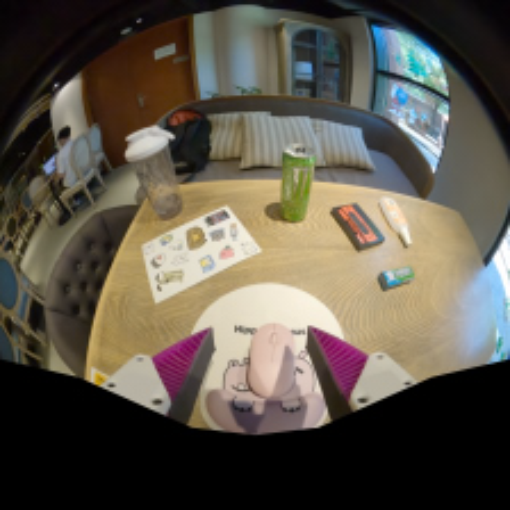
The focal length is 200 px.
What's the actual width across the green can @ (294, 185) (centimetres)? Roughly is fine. 5 cm
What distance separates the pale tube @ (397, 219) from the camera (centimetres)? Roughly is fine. 38 cm
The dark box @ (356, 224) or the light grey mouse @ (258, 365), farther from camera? the dark box
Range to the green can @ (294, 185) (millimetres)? 333 mm
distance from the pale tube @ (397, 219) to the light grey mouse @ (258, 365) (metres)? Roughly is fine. 0.43 m
